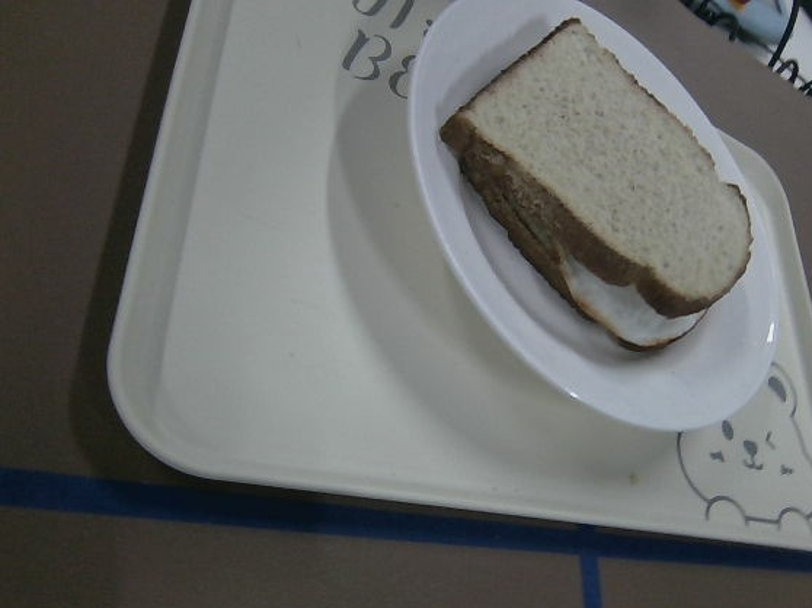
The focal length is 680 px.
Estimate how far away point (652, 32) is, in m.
0.411
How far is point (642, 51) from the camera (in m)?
0.329
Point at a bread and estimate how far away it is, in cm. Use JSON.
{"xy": [597, 159], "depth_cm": 28.3}
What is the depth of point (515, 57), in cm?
29.7
